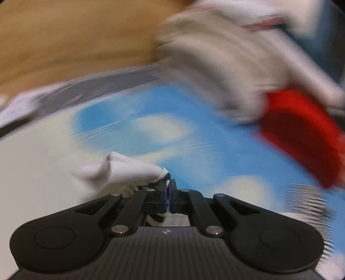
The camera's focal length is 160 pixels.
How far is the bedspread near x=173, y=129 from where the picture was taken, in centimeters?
45.1 cm
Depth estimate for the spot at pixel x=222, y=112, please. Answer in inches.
24.4 in
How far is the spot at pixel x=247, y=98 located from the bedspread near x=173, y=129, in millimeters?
325 mm
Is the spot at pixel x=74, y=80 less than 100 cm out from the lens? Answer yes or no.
Yes
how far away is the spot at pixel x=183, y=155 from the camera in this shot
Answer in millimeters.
389 mm
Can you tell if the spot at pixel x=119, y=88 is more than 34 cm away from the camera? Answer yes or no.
Yes
